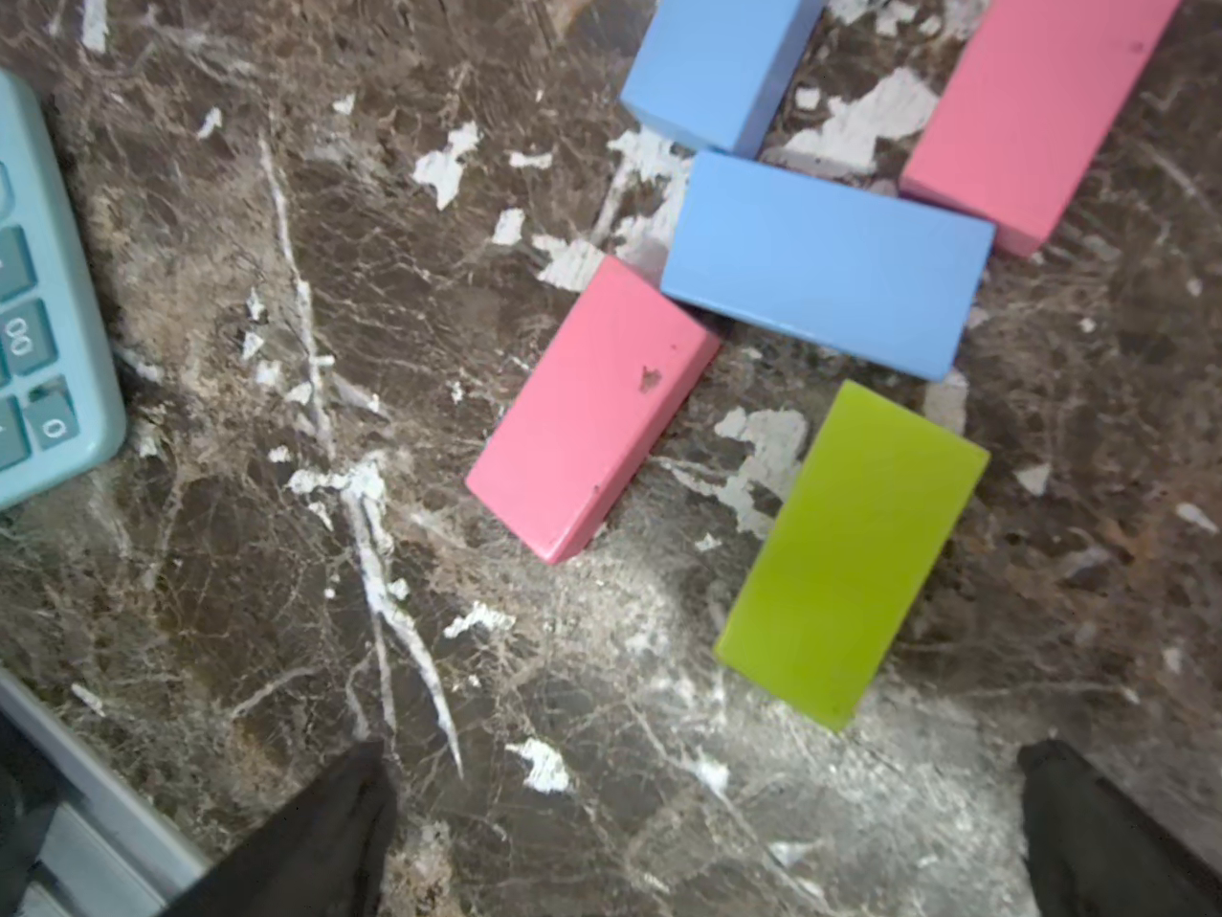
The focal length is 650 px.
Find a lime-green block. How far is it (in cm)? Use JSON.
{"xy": [885, 485], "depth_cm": 12.5}
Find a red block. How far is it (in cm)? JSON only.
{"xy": [630, 353], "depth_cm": 13.8}
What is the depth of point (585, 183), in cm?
15.6
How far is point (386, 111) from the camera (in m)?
0.17
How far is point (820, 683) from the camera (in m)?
0.13
